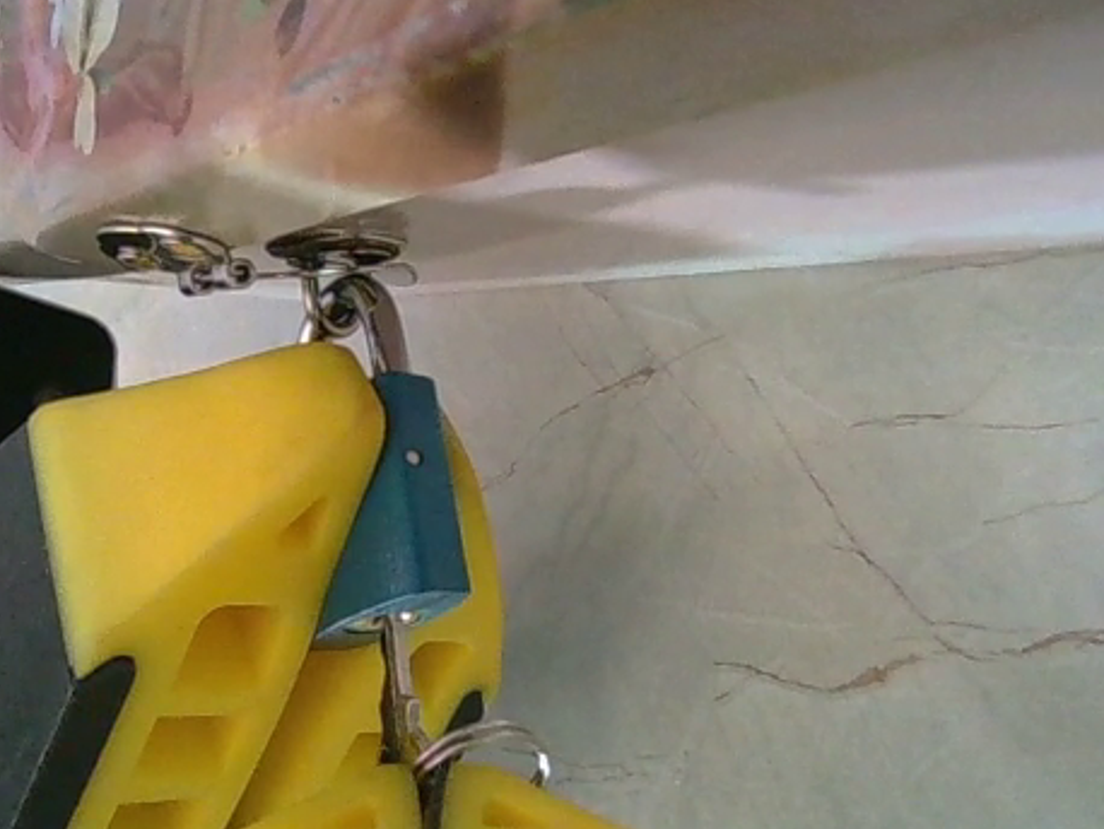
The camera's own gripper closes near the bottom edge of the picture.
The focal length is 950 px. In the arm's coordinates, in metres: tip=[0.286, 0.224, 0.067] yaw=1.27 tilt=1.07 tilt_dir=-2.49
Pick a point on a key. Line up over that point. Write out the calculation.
Key: pixel (406, 683)
Going straight down, the gripper lands at: (789, 735)
Offset right in the image ≈ -0.006 m
Offset up in the image ≈ 0.012 m
Image right, in the arm's axes = (cos(yaw), sin(yaw)) = (cos(1.27), sin(1.27)) = (0.296, 0.955)
Image up, in the arm's axes = (-sin(yaw), cos(yaw)) = (-0.955, 0.296)
Move = offset right × image right + offset up × image up = -0.006 × (0.296, 0.955) + 0.012 × (-0.955, 0.296) = (-0.013, -0.002) m
New position = tip + move = (0.286, 0.224) + (-0.013, -0.002) = (0.273, 0.222) m
Distance to move = √((-0.013)² + (-0.002)²) = 0.013 m
Lined up to begin with (within 0.02 m)? 0.013 < 0.02, so yes
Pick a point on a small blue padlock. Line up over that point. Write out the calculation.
Small blue padlock: pixel (403, 521)
Going straight down, the gripper lands at: (789, 735)
Offset right in the image ≈ 0.001 m
Offset up in the image ≈ 0.028 m
Image right, in the arm's axes = (cos(yaw), sin(yaw)) = (cos(1.27), sin(1.27)) = (0.296, 0.955)
Image up, in the arm's axes = (-sin(yaw), cos(yaw)) = (-0.955, 0.296)
Move = offset right × image right + offset up × image up = 0.001 × (0.296, 0.955) + 0.028 × (-0.955, 0.296) = (-0.026, 0.009) m
New position = tip + move = (0.286, 0.224) + (-0.026, 0.009) = (0.260, 0.233) m
Distance to move = √((-0.026)² + 0.009²) = 0.028 m
Lined up to begin with (within 0.02 m)? 0.028 ≥ 0.02, so no
